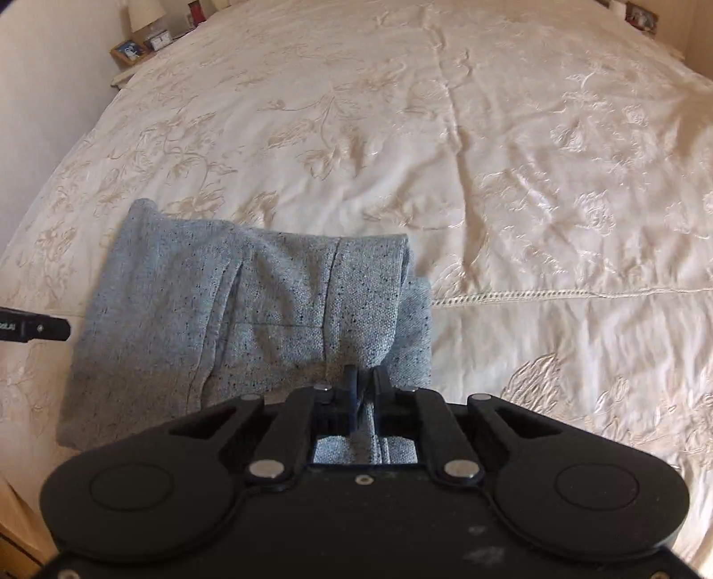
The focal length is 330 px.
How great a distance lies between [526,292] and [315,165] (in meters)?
0.226

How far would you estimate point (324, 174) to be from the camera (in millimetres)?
299

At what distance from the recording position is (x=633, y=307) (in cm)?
20.4

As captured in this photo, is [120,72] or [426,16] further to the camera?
[120,72]

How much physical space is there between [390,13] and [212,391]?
0.824 meters

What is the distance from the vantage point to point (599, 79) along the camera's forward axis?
0.361 meters

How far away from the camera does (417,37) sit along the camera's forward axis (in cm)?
46.2

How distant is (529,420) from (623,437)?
0.584 feet

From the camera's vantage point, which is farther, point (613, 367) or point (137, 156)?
point (137, 156)

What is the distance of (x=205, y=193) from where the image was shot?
314 millimetres

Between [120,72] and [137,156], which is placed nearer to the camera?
[137,156]

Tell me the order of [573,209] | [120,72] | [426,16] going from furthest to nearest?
[120,72] > [426,16] > [573,209]

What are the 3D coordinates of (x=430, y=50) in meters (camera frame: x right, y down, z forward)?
(0.110, -0.407, 0.423)

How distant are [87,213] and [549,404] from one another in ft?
1.941

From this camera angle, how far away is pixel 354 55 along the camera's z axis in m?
0.436

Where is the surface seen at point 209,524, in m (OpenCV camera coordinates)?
(-0.024, 0.036, 0.039)

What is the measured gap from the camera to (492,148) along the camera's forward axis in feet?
0.967

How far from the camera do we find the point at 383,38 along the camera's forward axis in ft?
1.531

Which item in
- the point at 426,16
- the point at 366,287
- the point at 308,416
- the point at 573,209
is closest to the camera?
the point at 308,416

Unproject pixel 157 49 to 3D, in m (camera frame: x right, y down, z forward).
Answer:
(-0.973, -1.180, 1.001)

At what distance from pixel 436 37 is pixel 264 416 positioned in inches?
25.59

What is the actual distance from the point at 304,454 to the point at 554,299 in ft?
0.723

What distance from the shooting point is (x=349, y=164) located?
0.301 meters
